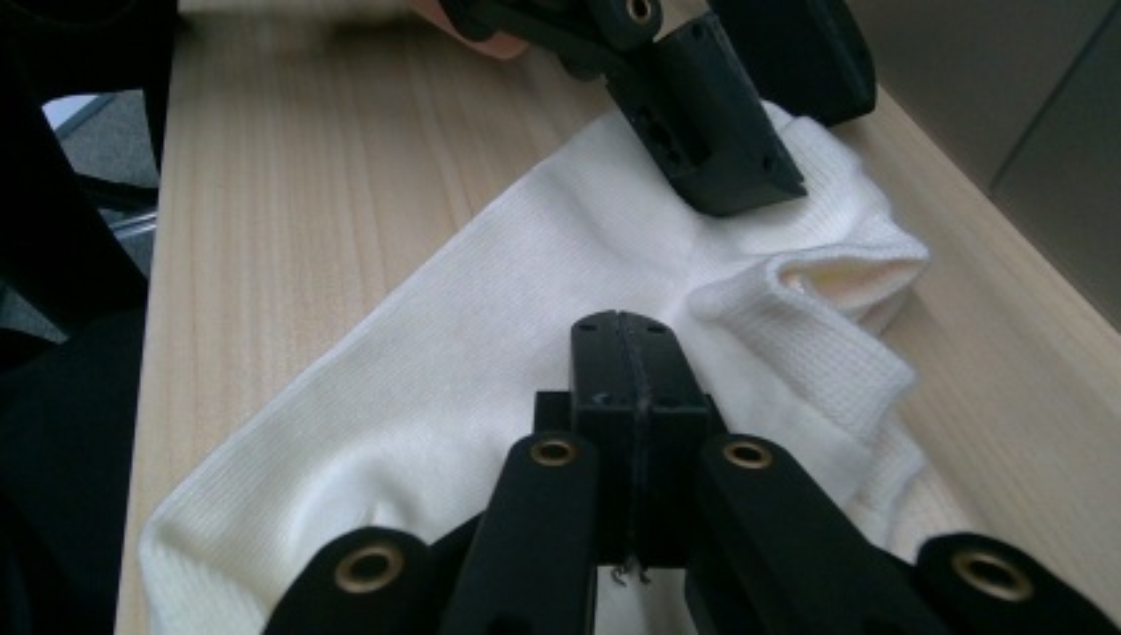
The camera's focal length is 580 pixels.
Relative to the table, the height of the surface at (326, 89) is 0.000 m.
